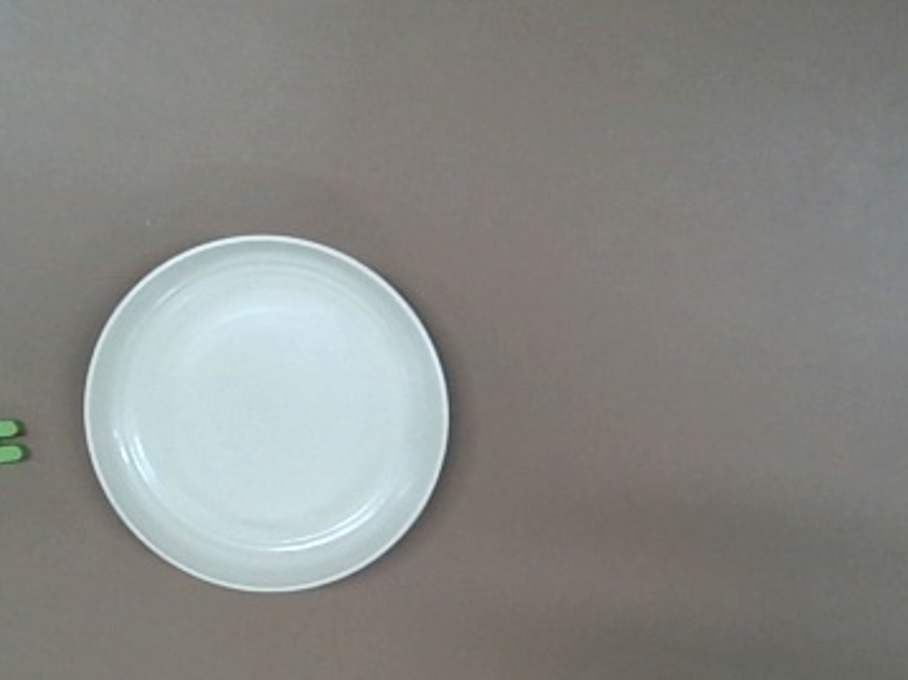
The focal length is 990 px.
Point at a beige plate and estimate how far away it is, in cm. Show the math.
Location: (267, 417)
Edge pixels: (84, 414), (450, 414)
Apparent size = 450 - 84 = 366 px
Real size ≈ 20.1 cm
Depth = focal length * real size / apparent size = 990 * 20.1 / 366 = 54.4 cm
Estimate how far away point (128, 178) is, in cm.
54.0
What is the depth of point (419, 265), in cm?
54.8
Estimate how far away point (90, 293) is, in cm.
55.0
